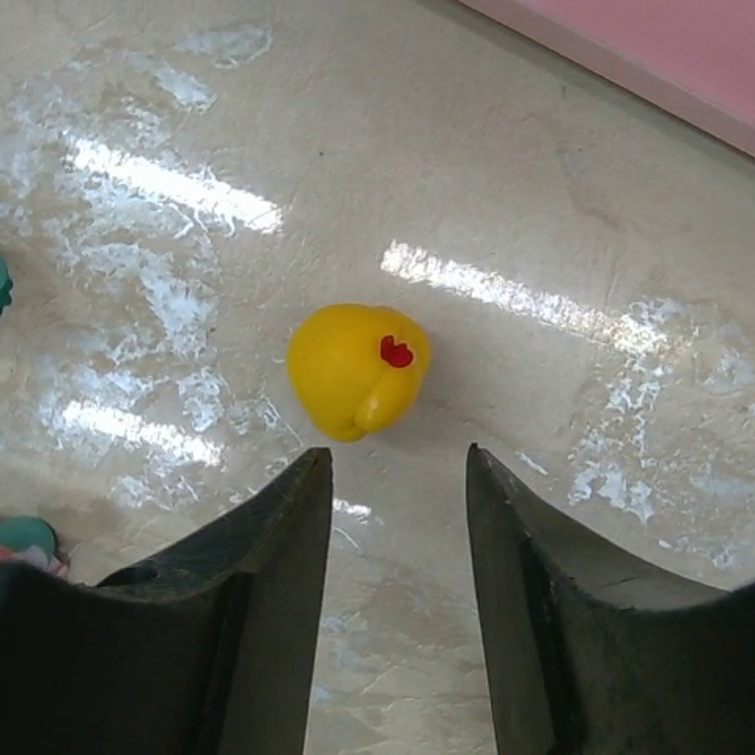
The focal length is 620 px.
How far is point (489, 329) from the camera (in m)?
0.21
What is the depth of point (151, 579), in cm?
7.2
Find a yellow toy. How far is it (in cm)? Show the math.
Pixel: (360, 357)
Endpoints: (332, 305), (391, 423)
Span in pixels = sqrt((391 - 332)^2 + (423 - 305)^2) = 132 px
Real span: about 3.5 cm
Depth = focal length * real span / span in pixels = 620 * 3.5 / 132 = 16.4 cm
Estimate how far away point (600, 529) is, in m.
0.21
